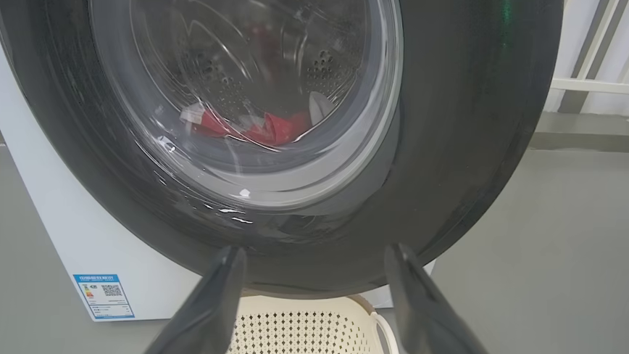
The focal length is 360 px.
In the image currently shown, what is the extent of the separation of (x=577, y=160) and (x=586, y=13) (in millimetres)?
559

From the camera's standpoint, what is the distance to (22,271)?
2.417ft

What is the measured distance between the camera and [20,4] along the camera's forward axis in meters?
0.339

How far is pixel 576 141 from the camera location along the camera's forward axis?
1444mm

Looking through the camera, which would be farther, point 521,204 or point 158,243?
point 521,204

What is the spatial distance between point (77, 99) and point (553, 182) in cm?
135.5

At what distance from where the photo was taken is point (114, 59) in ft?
1.372

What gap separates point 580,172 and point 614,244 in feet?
1.488

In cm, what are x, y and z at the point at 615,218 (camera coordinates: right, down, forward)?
(90.6, 12.3, 102.5)

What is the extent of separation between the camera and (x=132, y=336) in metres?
0.608

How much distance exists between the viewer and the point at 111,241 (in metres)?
0.515

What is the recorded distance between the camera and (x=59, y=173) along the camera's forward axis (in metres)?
0.457

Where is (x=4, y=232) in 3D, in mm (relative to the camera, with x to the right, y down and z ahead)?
(-773, 136, 851)

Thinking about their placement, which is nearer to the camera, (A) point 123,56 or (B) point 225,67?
(A) point 123,56

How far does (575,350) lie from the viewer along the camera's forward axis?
0.620m

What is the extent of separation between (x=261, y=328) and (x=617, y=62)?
175.8 cm

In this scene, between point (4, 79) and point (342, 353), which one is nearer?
point (4, 79)
